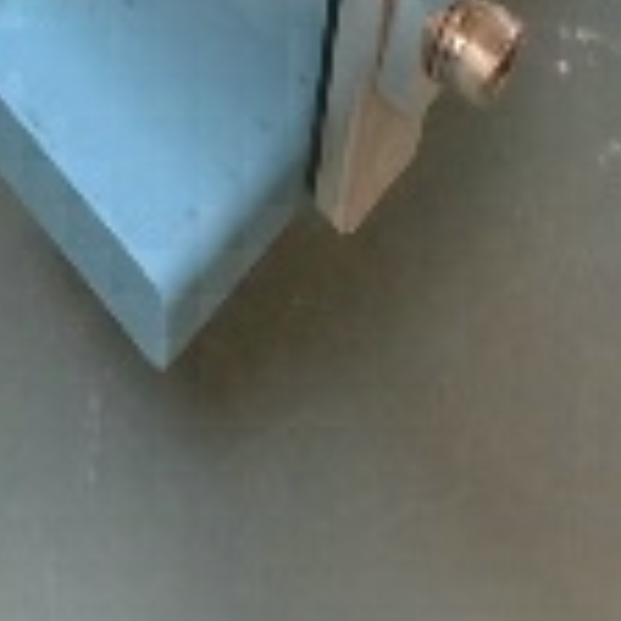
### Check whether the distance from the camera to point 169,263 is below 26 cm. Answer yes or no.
Yes.

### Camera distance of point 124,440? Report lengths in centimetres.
Around 16.7 cm.

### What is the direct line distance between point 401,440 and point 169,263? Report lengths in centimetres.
Around 6.7 cm.

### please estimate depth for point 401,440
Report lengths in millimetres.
Around 172 mm.

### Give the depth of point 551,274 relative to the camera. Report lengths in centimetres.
Around 19.0 cm.

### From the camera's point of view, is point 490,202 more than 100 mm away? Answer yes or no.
Yes.

